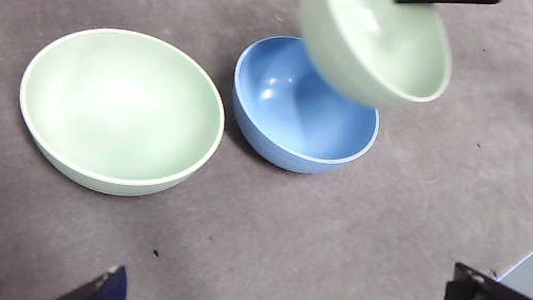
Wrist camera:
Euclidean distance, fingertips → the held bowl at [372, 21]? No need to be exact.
35 centimeters
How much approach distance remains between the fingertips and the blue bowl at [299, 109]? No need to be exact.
35 centimeters
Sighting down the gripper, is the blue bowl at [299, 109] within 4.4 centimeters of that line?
Yes
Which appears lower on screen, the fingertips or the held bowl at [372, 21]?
The fingertips
